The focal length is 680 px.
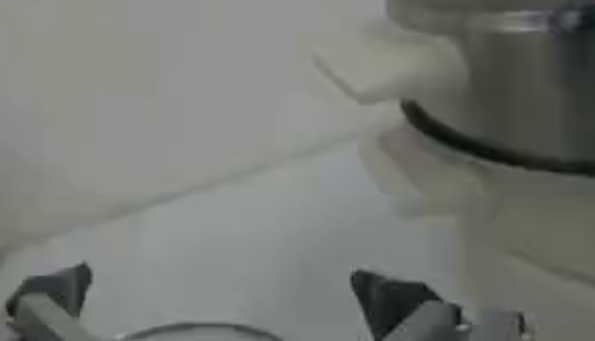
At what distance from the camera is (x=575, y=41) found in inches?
9.09

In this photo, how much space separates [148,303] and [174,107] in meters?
0.21

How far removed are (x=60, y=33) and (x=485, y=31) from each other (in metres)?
0.50

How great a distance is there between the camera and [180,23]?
25.66 inches

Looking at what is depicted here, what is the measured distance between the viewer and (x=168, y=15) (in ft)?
2.12

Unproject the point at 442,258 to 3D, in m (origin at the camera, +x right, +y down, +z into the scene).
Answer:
(0.100, 0.061, 0.506)

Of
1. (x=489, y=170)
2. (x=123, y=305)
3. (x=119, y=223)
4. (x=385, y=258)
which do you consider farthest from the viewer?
(x=119, y=223)

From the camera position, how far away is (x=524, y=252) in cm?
31.0

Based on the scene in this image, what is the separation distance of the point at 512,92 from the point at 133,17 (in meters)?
0.47

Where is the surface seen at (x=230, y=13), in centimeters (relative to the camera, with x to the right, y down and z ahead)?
(-6.7, -15.5, 65.3)

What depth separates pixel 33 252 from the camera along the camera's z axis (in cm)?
72.2

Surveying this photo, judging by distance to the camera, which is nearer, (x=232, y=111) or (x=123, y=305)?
(x=123, y=305)

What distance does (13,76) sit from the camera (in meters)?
0.66

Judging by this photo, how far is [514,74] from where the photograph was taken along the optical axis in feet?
0.83

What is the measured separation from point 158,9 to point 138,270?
0.25 m

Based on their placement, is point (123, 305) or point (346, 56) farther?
point (123, 305)

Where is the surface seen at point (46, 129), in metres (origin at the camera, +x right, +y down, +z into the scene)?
(-0.266, -0.042, 0.684)

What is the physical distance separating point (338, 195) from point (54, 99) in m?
0.30

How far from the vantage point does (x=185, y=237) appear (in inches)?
25.36

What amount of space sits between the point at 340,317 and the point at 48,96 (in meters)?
0.38

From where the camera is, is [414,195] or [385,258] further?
[385,258]

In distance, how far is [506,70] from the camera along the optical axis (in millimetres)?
256

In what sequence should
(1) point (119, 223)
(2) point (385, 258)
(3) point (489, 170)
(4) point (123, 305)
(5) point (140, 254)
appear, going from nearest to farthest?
1. (3) point (489, 170)
2. (2) point (385, 258)
3. (4) point (123, 305)
4. (5) point (140, 254)
5. (1) point (119, 223)
